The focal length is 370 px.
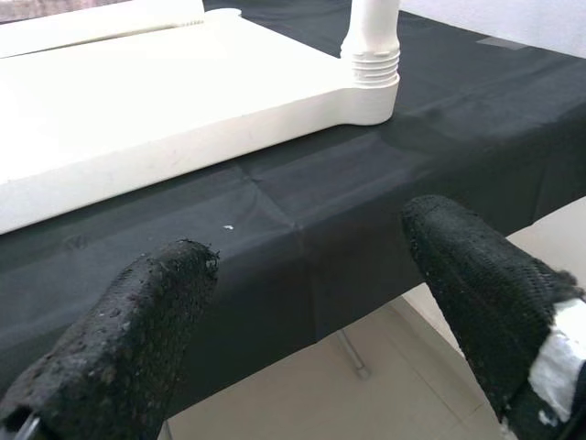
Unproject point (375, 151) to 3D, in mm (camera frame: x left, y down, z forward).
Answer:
(-62, -52, 284)

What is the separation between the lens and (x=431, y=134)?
29.8 centimetres

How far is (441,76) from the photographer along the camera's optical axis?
388mm

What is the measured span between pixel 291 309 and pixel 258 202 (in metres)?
0.073

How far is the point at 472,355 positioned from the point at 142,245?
194 millimetres

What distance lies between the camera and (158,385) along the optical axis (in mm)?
71

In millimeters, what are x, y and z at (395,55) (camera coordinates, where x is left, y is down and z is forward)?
(-80, -131, 295)

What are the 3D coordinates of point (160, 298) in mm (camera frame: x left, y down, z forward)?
(26, 15, 71)

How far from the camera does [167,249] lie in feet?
0.274

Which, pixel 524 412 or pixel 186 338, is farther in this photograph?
pixel 186 338

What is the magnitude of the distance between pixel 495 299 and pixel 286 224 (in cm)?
17.1

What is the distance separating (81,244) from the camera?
0.735ft

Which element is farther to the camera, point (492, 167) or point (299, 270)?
point (492, 167)

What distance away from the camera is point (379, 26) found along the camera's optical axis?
281 millimetres

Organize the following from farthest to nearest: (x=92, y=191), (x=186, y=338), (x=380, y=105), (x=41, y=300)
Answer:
1. (x=380, y=105)
2. (x=92, y=191)
3. (x=41, y=300)
4. (x=186, y=338)

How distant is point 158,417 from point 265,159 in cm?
22.8

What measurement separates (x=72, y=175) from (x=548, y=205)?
0.396 meters

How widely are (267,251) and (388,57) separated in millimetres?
186

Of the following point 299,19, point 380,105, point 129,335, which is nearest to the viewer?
point 129,335

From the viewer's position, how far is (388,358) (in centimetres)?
83.5

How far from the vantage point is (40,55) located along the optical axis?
0.424 meters

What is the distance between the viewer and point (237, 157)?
0.286 m

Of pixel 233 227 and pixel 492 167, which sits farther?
pixel 492 167
